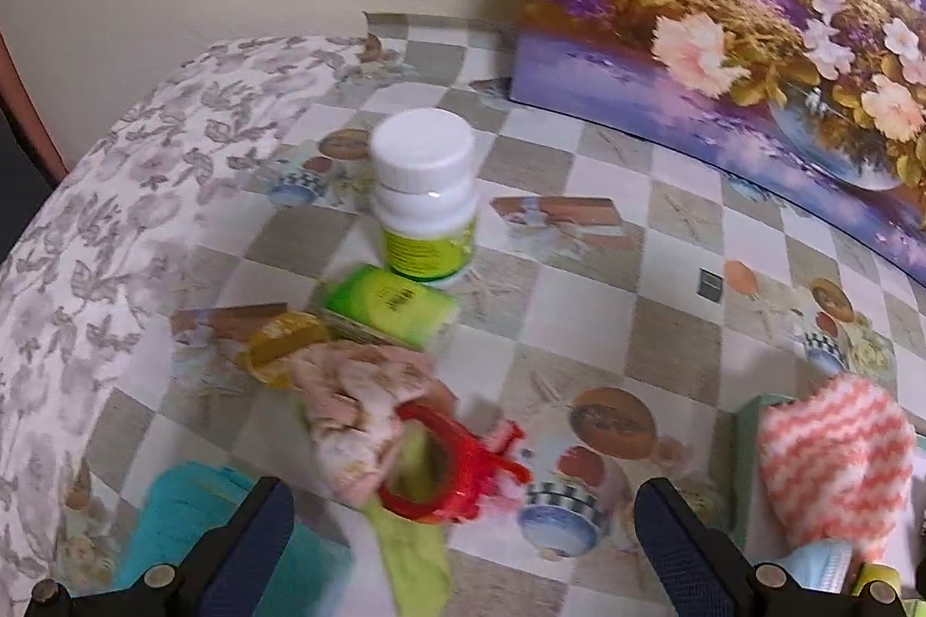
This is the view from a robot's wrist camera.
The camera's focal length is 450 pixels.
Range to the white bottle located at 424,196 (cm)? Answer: 20.6cm, roughly.
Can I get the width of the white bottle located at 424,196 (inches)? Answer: About 2.1in, judging by the image.
